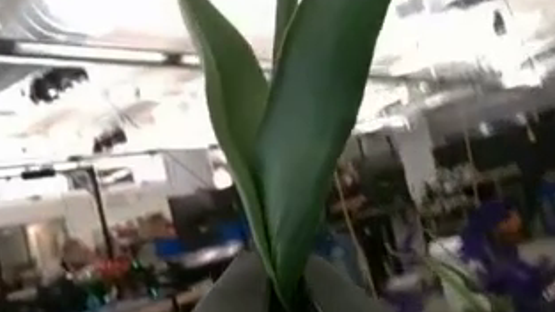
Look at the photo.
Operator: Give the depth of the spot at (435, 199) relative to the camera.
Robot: 5.00m or so.
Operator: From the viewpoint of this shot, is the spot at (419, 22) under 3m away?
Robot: no
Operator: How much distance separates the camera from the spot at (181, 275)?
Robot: I'd say 4.43m.
